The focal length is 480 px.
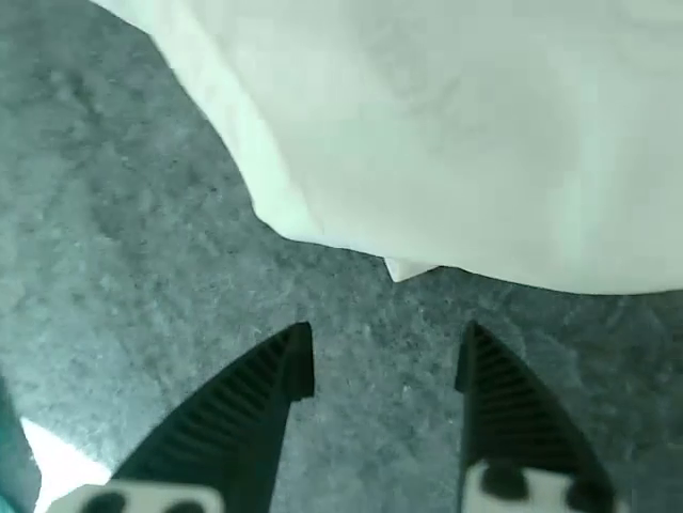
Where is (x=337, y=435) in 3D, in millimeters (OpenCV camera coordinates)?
(-1, 72, 195)

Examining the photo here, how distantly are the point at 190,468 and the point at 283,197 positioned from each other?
0.382ft

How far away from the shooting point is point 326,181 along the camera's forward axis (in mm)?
180

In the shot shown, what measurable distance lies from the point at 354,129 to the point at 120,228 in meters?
0.101

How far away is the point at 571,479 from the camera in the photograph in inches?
3.02

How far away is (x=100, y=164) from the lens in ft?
0.624

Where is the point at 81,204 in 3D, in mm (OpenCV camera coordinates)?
(-103, -21, 193)

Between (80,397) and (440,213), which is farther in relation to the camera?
(80,397)

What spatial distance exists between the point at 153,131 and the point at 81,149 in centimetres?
3.0

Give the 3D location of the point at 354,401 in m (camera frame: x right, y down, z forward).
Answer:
(0.006, 0.057, 0.192)

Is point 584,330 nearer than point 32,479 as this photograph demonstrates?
Yes

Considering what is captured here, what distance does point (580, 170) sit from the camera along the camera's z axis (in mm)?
167

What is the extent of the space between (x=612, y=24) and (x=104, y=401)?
0.787 feet

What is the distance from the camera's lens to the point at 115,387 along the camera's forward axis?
0.203m

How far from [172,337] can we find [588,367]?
0.161 m

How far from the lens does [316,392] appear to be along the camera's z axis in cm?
19.3

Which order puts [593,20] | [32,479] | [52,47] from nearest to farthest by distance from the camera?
[593,20]
[52,47]
[32,479]

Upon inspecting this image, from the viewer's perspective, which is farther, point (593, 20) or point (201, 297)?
point (201, 297)

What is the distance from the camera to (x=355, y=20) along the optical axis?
0.171 metres

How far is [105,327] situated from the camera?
0.199 m

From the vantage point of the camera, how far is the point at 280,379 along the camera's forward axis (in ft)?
0.359

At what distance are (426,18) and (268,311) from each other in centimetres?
12.2

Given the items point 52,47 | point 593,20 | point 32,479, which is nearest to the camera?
point 593,20
